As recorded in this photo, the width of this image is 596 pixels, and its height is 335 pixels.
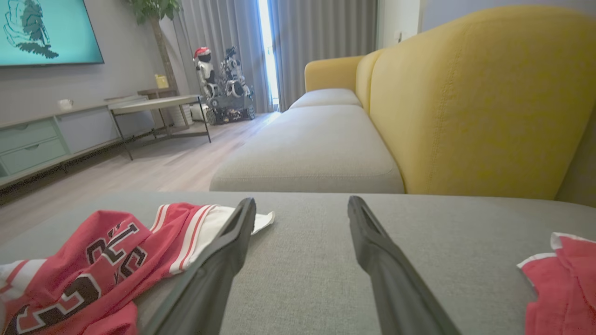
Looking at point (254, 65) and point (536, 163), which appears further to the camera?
point (254, 65)

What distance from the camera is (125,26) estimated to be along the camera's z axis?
2634 millimetres

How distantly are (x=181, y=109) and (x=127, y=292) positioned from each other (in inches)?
133.03

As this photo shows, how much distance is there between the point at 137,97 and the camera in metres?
2.561

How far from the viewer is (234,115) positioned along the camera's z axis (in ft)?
10.838

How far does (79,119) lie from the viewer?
189.4 centimetres

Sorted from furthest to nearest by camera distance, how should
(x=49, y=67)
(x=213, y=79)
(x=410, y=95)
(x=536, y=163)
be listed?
(x=213, y=79)
(x=49, y=67)
(x=410, y=95)
(x=536, y=163)

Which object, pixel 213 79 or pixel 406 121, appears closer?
pixel 406 121

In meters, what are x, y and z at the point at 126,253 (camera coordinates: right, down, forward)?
(-0.189, 0.073, 0.247)

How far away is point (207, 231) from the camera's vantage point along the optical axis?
0.329 metres

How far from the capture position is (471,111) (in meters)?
0.435

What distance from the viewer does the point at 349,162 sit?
63.5cm

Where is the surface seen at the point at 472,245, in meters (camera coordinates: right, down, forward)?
(0.214, 0.072, 0.277)

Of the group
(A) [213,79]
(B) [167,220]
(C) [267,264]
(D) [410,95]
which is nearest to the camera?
(C) [267,264]

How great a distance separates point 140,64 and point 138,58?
2.84 inches

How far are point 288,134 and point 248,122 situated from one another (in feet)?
8.306

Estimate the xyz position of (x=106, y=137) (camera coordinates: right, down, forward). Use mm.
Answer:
(-1824, -473, 2129)

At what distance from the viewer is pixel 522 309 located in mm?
198

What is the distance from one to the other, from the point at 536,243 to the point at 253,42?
13.018 ft

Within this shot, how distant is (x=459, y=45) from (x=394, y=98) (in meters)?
0.350

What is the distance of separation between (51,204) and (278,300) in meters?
1.945

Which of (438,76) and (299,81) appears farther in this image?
(299,81)

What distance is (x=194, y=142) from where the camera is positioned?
2447 millimetres
